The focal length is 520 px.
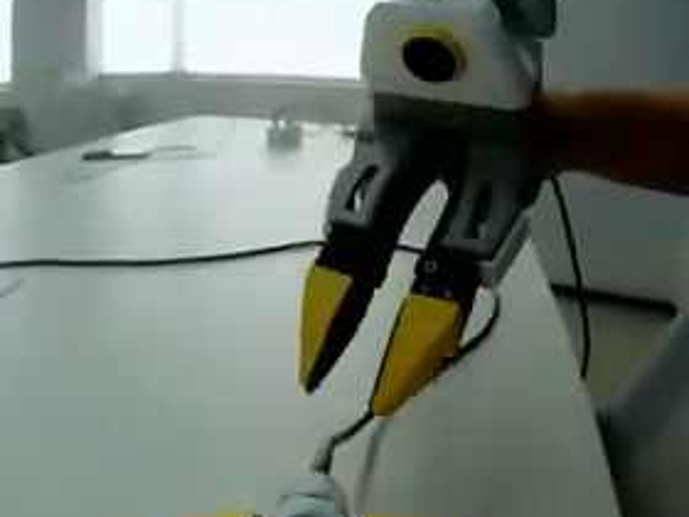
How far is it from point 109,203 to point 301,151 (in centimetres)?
64.2

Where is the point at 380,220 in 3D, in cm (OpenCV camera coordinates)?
(1.5, -1.6, 22.1)

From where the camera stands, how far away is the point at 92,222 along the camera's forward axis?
0.694m

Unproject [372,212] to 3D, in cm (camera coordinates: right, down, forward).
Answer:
(1.2, -1.9, 22.2)

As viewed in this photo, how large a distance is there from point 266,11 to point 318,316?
2.533 metres

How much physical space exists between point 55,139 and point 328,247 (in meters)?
3.186

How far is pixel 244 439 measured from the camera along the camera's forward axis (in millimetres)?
312

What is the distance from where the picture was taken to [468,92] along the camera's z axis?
0.203m

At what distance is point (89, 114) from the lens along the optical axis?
269.4 cm

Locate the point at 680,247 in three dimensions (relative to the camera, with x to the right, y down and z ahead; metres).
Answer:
(1.683, -0.074, 2.216)

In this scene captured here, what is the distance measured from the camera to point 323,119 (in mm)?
2483

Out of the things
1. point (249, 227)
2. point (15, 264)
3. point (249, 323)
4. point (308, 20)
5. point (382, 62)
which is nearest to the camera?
point (382, 62)

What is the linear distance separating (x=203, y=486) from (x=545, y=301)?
417 millimetres

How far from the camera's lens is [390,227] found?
22.3 centimetres

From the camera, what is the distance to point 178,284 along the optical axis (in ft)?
1.716

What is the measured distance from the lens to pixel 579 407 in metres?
0.363

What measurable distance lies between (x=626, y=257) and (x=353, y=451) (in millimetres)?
2452

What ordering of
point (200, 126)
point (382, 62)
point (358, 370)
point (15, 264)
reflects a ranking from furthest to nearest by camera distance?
point (200, 126) → point (15, 264) → point (358, 370) → point (382, 62)

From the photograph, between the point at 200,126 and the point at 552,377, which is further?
the point at 200,126

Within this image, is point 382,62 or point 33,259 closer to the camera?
point 382,62

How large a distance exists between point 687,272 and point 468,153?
2.627 meters

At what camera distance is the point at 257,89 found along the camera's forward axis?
249.3 centimetres

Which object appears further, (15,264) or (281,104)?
(281,104)
